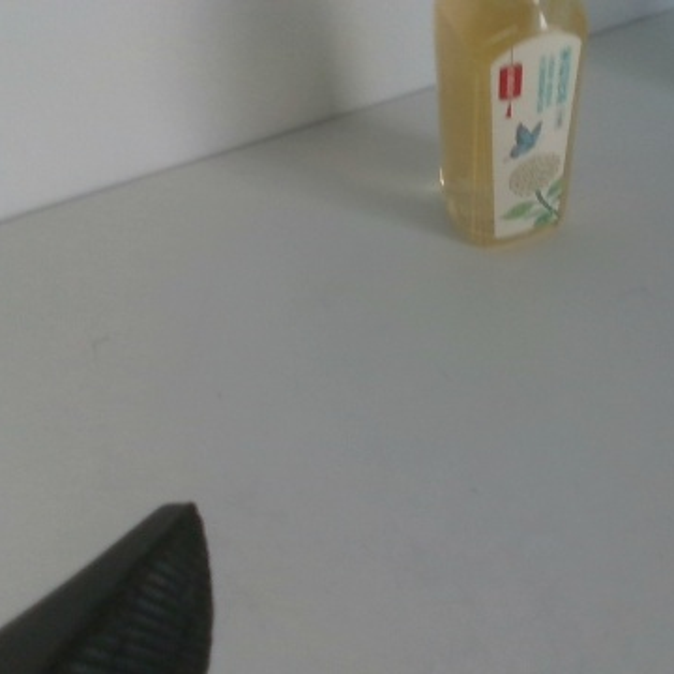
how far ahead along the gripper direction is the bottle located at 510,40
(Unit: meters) The bottle located at 510,40 is 0.263 m ahead.
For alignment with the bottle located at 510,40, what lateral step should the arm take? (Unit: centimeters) I'd say 2.3 cm to the right.
